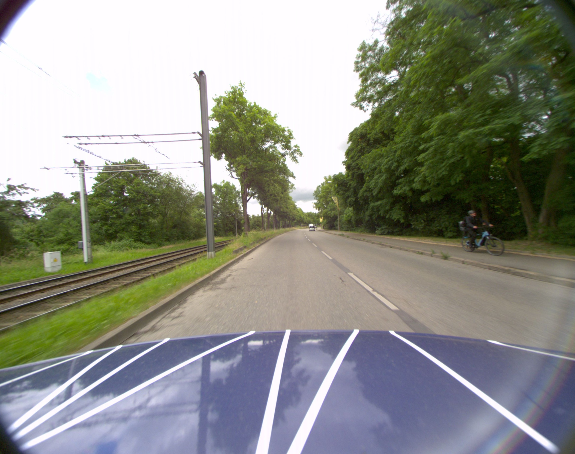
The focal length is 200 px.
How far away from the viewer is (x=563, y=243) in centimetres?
799

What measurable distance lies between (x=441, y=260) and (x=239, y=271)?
8368 millimetres

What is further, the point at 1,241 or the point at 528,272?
the point at 1,241

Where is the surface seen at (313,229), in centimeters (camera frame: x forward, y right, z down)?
(6506, 791, 15)

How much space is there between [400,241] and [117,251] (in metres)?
26.6

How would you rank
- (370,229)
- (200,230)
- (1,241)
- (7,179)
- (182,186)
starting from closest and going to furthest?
(7,179) < (1,241) < (182,186) < (370,229) < (200,230)

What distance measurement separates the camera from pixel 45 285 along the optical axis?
31.8ft

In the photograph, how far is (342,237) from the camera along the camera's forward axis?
28152mm

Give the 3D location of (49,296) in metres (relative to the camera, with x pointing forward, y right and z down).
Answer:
(8.11, -9.60, 2.69)

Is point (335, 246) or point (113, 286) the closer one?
point (113, 286)

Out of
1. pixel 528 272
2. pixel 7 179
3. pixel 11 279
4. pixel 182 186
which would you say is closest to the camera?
pixel 528 272

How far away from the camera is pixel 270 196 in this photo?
2706 cm

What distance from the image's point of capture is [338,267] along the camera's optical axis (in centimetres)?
857

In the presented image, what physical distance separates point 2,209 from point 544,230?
101 feet

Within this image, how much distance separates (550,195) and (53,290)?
21.1 metres

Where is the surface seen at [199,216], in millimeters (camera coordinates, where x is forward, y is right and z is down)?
(37548, -16491, -2397)

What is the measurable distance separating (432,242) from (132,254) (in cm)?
2544

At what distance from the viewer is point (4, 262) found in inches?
554

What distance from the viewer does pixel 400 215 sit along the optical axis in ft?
58.5

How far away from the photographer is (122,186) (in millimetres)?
22633

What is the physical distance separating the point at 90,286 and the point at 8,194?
11.9 metres

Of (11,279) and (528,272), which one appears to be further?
(11,279)

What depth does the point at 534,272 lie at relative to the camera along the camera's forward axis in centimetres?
591
